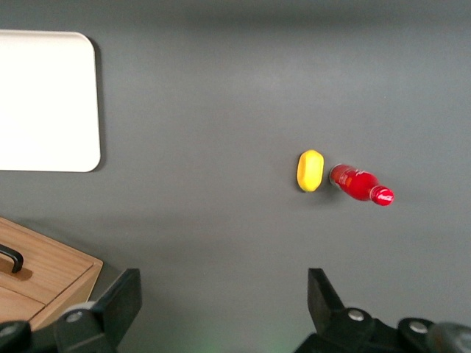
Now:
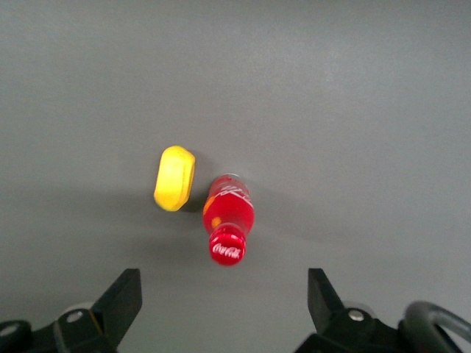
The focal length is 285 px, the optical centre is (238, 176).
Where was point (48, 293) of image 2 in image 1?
[231, 254]
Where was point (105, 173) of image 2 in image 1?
[263, 173]
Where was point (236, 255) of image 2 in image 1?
[390, 199]
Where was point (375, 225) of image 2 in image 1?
[440, 185]
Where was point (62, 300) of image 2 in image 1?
[240, 258]
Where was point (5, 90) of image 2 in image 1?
[202, 129]
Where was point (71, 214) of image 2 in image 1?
[243, 201]
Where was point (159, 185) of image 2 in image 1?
[306, 175]
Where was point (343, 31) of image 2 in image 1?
[407, 63]
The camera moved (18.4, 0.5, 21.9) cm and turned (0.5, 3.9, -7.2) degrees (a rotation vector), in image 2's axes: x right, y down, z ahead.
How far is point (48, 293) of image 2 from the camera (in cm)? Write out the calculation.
Match in image 1: (231, 254)
Lens distortion: small
Without the rotation = (231, 254) rotated by (-0.5, -3.9, 7.2) degrees = (202, 254)
Parallax in x = 202 - 48 = 154 px
Pixels from centre = 202 - 238 = -36 px
Depth = (focal length * move right - pixels from centre * move ahead) / parallax = (285 * 18.4 - (-36) * 21.9) / 154 = (5244 - (-788.4)) / 154 = 6032.4 / 154 = 39.2 cm
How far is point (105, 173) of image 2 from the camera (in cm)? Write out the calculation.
Match in image 1: (263, 173)
Lens distortion: small
Without the rotation = (263, 173) rotated by (-0.5, -3.9, 7.2) degrees = (244, 177)
Parallax in x = 244 - 105 = 139 px
Pixels from centre = 244 - 238 = 6 px
Depth = (focal length * move right - pixels from centre * move ahead) / parallax = (285 * 18.4 - 6 * 21.9) / 139 = (5244 - 131.4) / 139 = 5112.6 / 139 = 36.8 cm
